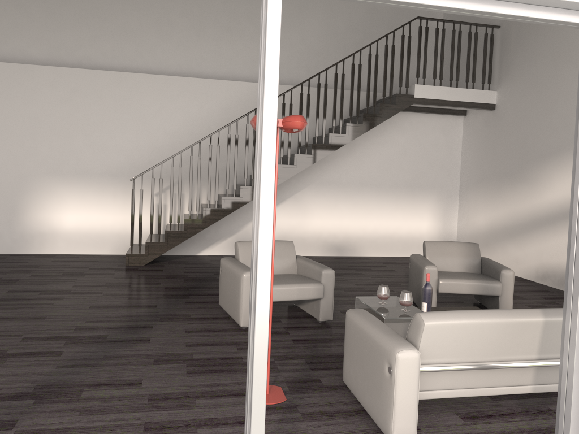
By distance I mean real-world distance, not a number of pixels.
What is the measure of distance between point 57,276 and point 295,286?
3.58 meters

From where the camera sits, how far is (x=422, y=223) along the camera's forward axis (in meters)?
9.42

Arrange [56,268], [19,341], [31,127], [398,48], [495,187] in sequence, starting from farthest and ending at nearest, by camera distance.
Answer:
1. [398,48]
2. [495,187]
3. [31,127]
4. [56,268]
5. [19,341]

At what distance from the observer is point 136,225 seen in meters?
8.34

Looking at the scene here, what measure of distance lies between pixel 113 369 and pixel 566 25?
3.45 metres

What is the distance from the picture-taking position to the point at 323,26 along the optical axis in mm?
9855

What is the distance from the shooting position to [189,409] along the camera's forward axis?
2983mm

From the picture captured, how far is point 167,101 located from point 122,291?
371 centimetres

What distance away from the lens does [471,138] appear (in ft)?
30.1

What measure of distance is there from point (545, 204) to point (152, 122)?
20.4 ft

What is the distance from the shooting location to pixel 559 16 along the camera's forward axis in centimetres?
225

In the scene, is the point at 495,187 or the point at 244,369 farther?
the point at 495,187

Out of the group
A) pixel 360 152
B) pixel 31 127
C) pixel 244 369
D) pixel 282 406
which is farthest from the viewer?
pixel 360 152

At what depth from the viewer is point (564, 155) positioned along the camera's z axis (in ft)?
22.8

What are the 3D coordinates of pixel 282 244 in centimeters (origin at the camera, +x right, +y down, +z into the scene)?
(-8, 50, 538)

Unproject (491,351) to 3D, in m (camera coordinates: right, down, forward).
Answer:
(1.12, 0.86, 2.79)

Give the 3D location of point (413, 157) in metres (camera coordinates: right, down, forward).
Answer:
(2.31, -0.75, 9.31)

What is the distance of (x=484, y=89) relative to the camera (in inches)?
348

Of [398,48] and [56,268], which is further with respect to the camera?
[398,48]

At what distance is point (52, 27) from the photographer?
348 inches

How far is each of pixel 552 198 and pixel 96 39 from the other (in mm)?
7972

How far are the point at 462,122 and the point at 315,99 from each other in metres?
2.89

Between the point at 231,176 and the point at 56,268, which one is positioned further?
the point at 231,176
